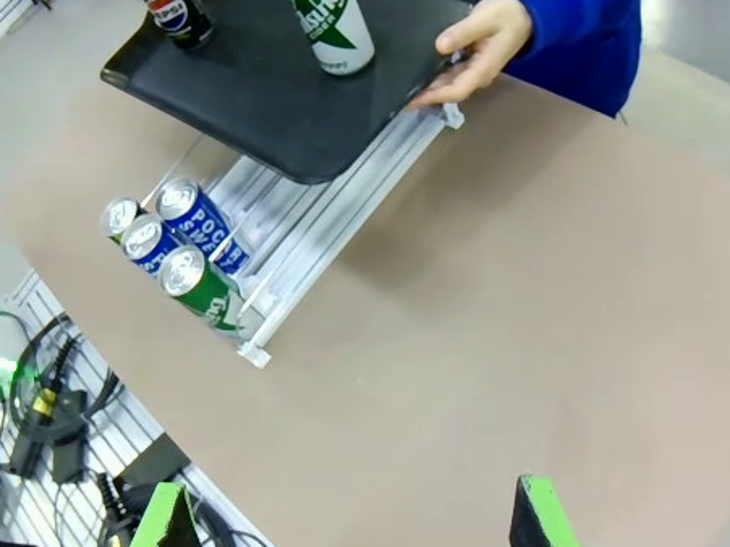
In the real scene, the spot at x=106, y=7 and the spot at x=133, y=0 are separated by 22.9 cm, point to point.
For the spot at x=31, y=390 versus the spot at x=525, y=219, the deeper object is the spot at x=31, y=390.
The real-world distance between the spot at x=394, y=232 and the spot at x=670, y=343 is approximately 31.7 cm.
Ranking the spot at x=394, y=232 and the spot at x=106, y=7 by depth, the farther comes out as the spot at x=106, y=7.
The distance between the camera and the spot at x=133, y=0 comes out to 285.2 cm.
